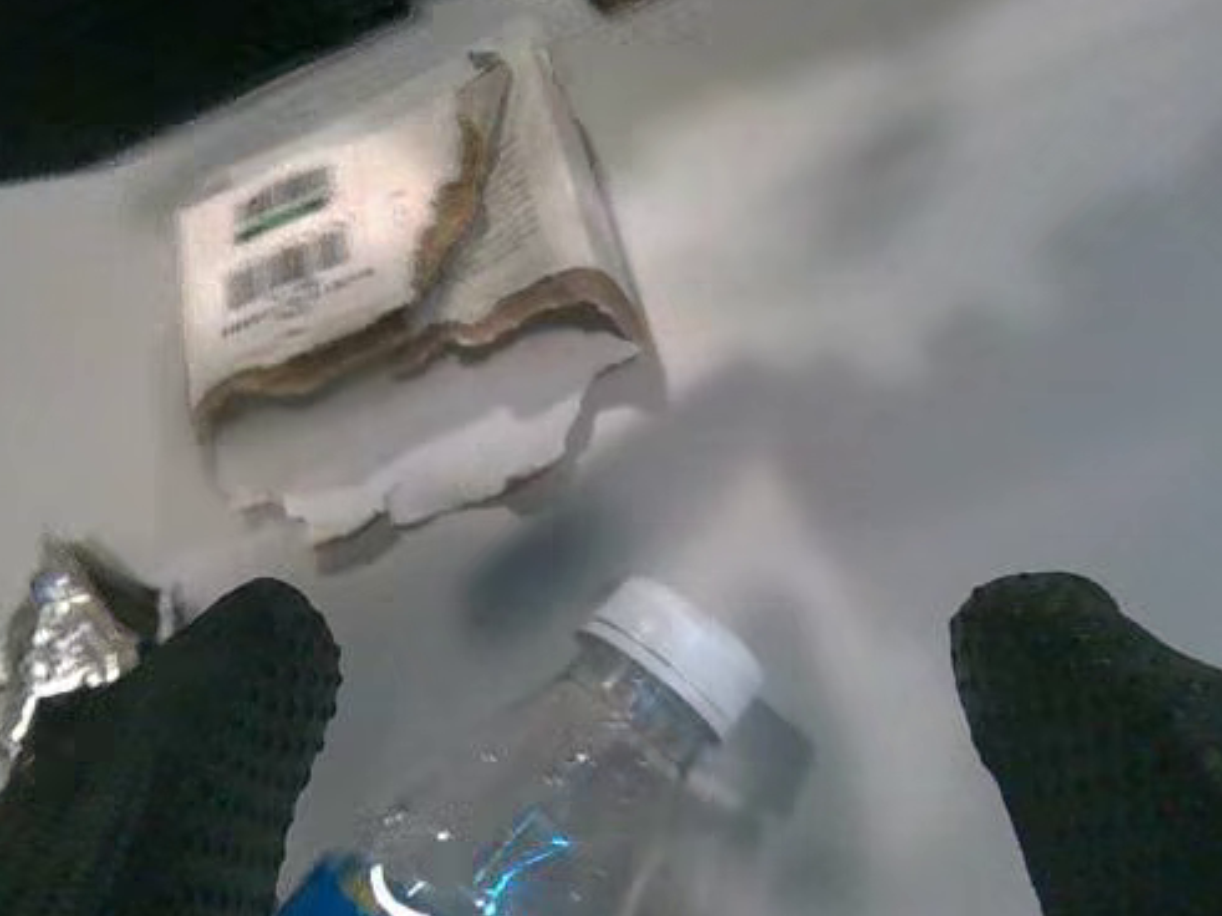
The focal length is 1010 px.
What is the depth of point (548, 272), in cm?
19.9
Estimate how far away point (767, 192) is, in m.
0.208
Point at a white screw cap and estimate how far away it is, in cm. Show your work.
Position in the image: (648, 623)
Opposite edges: (613, 597), (749, 703)
Apparent size = sqrt((749 - 613)**2 + (703 - 597)**2) = 172 px
Actual size ~ 2.8 cm
Distance from the camera = focal length * actual size / apparent size = 1010 * 2.8 / 172 = 16.4 cm
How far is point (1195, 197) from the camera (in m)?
0.178
